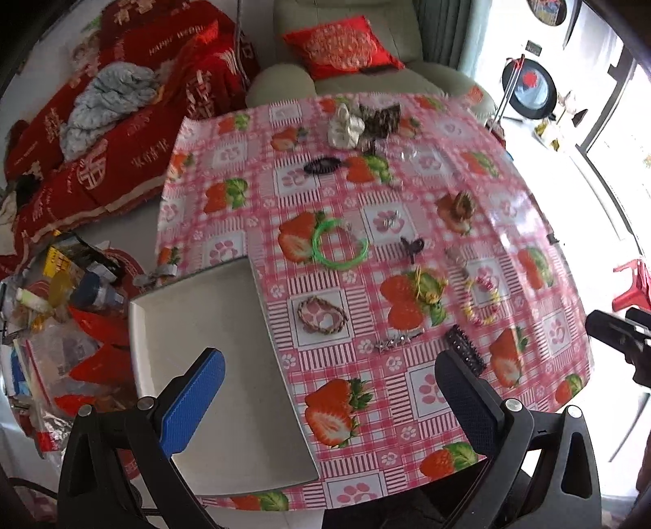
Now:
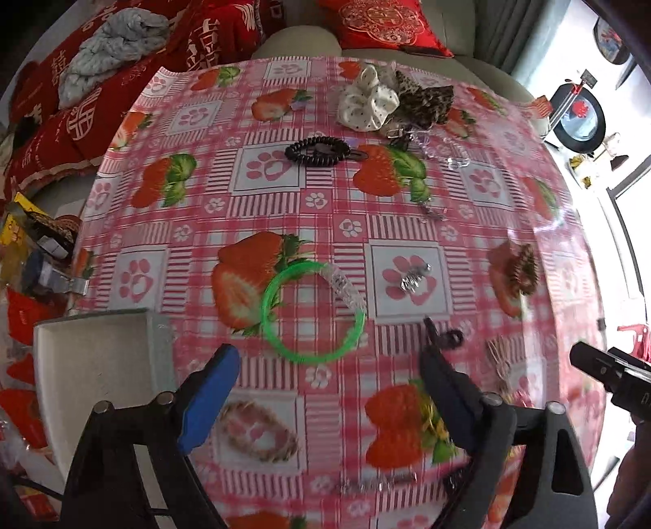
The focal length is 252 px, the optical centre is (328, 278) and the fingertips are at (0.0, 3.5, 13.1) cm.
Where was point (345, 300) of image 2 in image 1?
[355, 237]
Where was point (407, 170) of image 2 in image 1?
[376, 166]
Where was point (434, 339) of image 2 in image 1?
[408, 246]
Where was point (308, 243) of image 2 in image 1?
[329, 213]
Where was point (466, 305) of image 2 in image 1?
[425, 231]
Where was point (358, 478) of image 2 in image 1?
[387, 337]
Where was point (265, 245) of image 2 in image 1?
[306, 218]
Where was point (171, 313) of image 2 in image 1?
[255, 264]
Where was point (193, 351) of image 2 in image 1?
[273, 280]
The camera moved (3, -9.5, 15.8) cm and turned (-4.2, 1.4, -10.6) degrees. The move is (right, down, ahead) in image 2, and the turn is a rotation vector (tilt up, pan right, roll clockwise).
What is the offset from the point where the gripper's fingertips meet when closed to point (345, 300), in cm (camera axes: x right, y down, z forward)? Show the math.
In image 1: (355, 237)
Lens distortion: small
With the camera's turn undone = (355, 237) rotated by (4.2, -1.4, 10.6) degrees = (358, 223)
Disparity in y = 223 - 300 = -77 px
Pixels from centre = 223 - 278 = -55 px
Depth = (focal length × move down - pixels from centre × move ahead) / disparity = (252 × (-9.5) - (-55) × 15.8) / (-77) = (-2394 - (-869)) / (-77) = -1525 / (-77) = 19.8 cm
Right of the camera = (x - centre x) × depth / focal length = (345 - 328) × 19.8 / 252 = 1.3 cm
Down from the camera = (y - centre y) × depth / focal length = (300 - 278) × 19.8 / 252 = 1.7 cm
Offset = (right, down, depth) - fingertips = (1.3, 1.7, 19.8) - (0.0, 3.5, 13.1) = (1.3, -1.8, 6.7) cm
Is that point where the fingertips would close? no
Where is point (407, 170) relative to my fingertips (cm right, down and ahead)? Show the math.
In image 1: (376, 166)
Lens distortion: too large to triangulate
Depth ≈ 24.3 cm
Right of the camera ≈ 8.5 cm
Down from the camera ≈ -11.6 cm
Offset = (right, down, depth) - fingertips = (8.5, -11.6, 24.3) - (0.0, 3.5, 13.1) = (8.5, -15.1, 11.2) cm
Is that point where the fingertips would close? no
